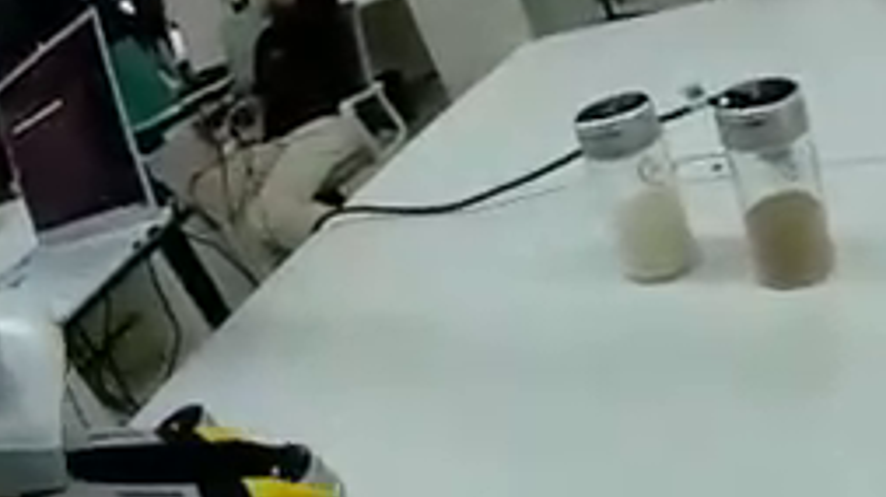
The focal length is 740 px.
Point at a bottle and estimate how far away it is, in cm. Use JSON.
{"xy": [621, 131], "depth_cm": 45.4}
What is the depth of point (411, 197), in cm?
83.7
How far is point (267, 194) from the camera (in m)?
2.14
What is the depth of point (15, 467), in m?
0.22
